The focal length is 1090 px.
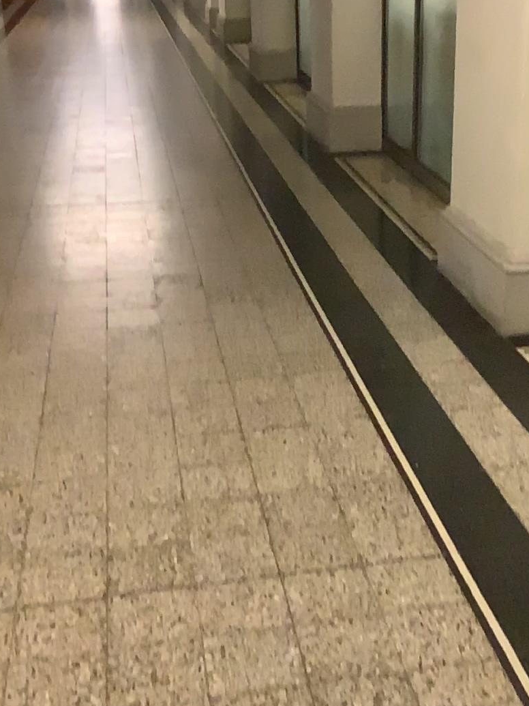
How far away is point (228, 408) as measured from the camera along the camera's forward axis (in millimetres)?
3479

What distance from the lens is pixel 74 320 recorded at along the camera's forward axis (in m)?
4.28

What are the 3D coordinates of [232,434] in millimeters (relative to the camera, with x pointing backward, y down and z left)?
(-3306, 245, 94)

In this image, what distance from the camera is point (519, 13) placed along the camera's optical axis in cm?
363

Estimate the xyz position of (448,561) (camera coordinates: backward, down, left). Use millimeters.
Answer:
(-2611, 506, -444)

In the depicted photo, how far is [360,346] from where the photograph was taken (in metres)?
3.94

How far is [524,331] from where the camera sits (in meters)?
3.96

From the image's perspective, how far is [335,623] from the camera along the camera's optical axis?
241 centimetres

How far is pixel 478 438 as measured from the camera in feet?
10.6

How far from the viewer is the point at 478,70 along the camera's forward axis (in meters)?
3.86

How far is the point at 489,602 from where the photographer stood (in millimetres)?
2435

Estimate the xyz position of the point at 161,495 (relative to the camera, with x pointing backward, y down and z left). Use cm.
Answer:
(-298, 39, 28)
